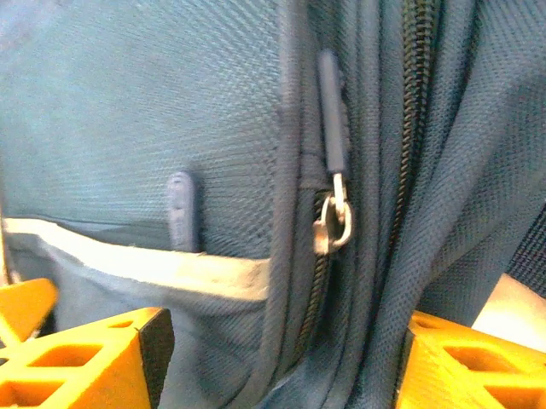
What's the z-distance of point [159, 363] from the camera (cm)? About 8.7 centimeters
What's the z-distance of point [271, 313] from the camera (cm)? About 7.4 centimeters
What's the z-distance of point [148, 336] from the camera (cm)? About 7.9 centimeters
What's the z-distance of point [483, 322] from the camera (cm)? About 9.6 centimeters
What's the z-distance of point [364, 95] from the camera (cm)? About 7.1 centimeters
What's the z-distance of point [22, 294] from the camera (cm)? About 16.8 centimeters
